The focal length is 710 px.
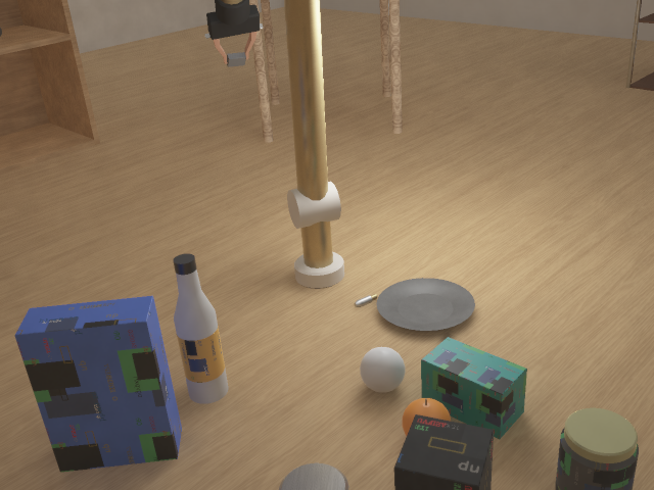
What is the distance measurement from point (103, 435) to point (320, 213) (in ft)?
1.752

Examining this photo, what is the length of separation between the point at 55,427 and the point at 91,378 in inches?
3.70

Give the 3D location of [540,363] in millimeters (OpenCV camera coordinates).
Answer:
(327, 183, 1089)

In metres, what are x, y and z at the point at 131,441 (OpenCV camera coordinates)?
(-0.259, 0.260, 0.944)

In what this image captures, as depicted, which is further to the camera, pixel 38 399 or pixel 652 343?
pixel 652 343

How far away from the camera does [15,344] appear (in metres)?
1.240

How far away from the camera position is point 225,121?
2.290 m

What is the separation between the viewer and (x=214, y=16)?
1495mm

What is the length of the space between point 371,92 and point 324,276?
131.1 centimetres

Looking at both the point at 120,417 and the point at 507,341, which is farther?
the point at 507,341

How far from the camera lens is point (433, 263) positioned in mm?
1385

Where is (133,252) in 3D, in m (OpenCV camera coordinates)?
(-0.412, 0.016, 1.519)

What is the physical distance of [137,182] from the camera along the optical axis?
1.878 m

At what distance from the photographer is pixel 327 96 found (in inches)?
97.22

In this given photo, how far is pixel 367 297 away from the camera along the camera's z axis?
1269 millimetres

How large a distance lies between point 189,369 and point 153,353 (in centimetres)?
16.2

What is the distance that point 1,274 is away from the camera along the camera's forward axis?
147.5 cm

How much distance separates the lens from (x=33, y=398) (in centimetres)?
110.4

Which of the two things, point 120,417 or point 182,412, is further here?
point 182,412

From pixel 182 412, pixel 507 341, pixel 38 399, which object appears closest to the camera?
pixel 38 399

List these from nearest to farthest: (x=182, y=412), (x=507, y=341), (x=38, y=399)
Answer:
(x=38, y=399) < (x=182, y=412) < (x=507, y=341)

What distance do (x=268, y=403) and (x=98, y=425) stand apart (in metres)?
0.244

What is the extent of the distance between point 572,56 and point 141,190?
1775 millimetres
